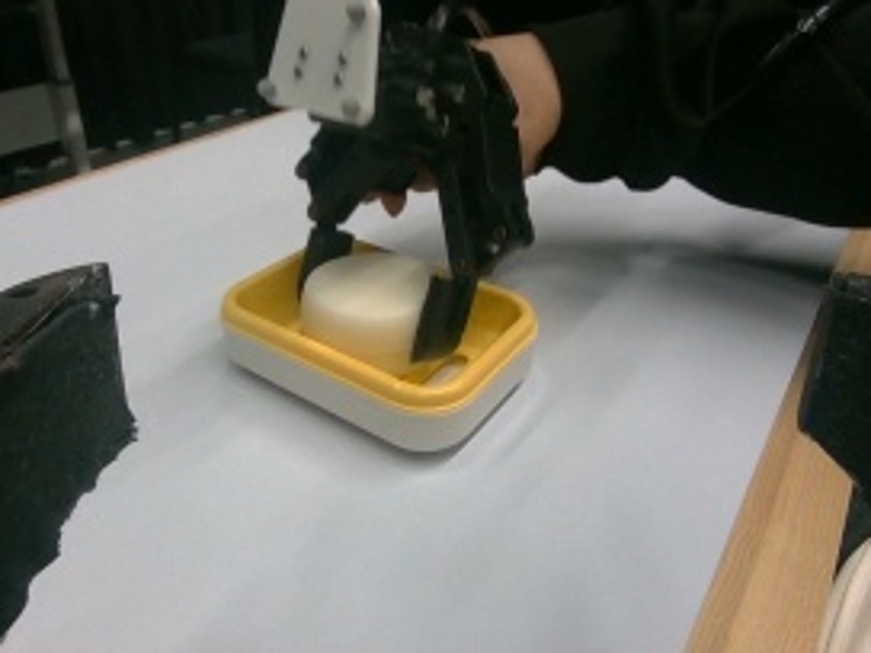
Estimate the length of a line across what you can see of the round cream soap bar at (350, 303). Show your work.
Actual size ≈ 5.2 cm
Opposite edges: (302, 294), (418, 318)
Size in pixels = √((418 − 302)² + (318 − 294)²) = 118 px
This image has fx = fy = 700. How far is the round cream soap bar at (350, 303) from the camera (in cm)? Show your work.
Distance from the camera = focal length × actual size / size in pixels = 700 × 5.2 / 118 = 30.8 cm
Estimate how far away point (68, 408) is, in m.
0.080
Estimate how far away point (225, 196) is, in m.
0.520
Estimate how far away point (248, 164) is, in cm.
58.0
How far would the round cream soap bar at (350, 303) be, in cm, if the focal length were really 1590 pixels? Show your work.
Distance from the camera = focal length × actual size / size in pixels = 1590 × 5.2 / 118 = 70.1 cm
